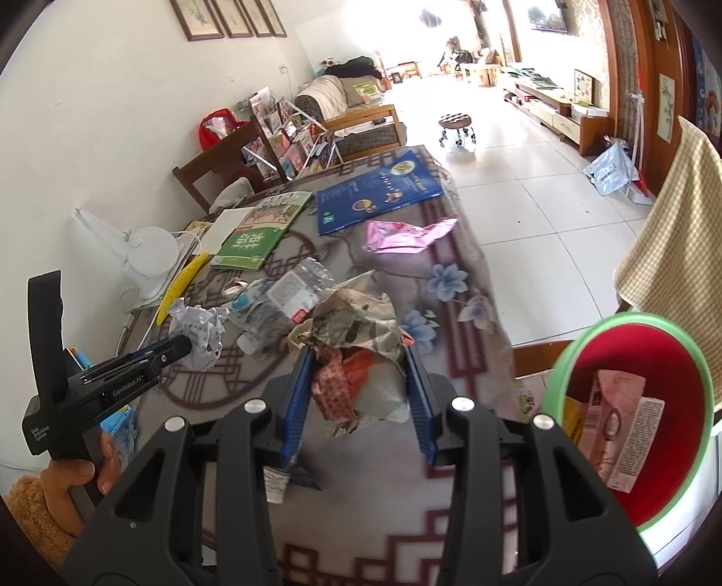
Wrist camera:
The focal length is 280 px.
| proximity winner the crumpled brown newspaper wad at (357, 334) vs the surface at (464, 238) | the crumpled brown newspaper wad at (357, 334) |
| range the surface at (240, 334) to the surface at (500, 76) | 400.4 cm |
| the surface at (240, 334) depth value | 43.3 cm |
| the crumpled brown newspaper wad at (357, 334) / the surface at (499, 412) distance | 21.8 cm |
